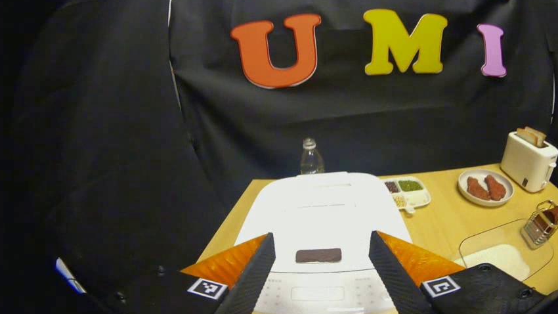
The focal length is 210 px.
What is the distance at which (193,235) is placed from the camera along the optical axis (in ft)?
2.599

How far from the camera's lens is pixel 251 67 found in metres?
0.655

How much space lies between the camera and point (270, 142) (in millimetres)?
775

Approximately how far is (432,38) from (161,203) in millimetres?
1163

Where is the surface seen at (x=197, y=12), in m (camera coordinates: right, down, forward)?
(-0.361, -0.599, 0.575)

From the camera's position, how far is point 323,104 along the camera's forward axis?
0.674m

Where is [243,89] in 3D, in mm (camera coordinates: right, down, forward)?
(-134, -264, 695)

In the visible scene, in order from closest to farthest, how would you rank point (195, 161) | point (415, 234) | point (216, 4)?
point (415, 234)
point (216, 4)
point (195, 161)

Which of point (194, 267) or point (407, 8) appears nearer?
point (194, 267)

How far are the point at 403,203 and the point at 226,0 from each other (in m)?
0.944

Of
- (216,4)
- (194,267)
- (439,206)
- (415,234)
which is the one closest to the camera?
(194,267)

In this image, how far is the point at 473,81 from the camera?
18.27 inches

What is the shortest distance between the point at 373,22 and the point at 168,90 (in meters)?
0.764

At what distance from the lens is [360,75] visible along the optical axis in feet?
1.966

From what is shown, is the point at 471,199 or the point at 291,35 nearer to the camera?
the point at 471,199

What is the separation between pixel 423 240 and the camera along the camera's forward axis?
0.328m

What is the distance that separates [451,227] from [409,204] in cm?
13.1

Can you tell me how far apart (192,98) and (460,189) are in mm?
965

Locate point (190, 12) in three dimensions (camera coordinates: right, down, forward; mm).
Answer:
(-393, -606, 574)

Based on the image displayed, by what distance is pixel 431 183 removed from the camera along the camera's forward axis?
0.501m

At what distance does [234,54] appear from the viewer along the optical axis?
0.643 m

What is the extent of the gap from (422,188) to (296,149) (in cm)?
46.1

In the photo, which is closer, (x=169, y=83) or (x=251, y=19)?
(x=251, y=19)
